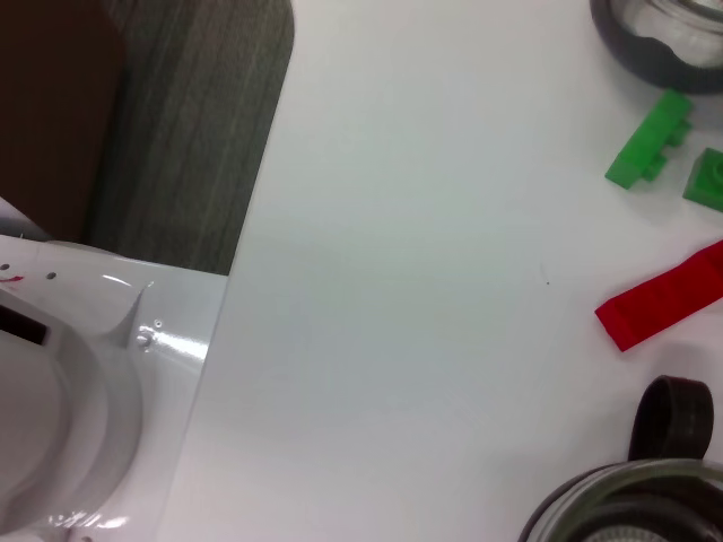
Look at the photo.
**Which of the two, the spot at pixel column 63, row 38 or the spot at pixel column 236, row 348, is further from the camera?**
The spot at pixel column 63, row 38

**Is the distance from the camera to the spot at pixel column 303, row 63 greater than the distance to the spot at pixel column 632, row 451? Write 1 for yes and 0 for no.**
1

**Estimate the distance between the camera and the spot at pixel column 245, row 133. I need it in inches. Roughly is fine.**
41 inches

